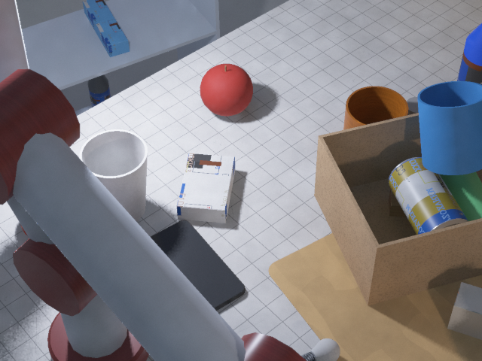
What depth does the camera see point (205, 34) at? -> Roughly 2.111 m
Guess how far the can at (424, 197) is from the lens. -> Roughly 1.143 m
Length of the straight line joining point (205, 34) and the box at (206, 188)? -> Roughly 0.945 m
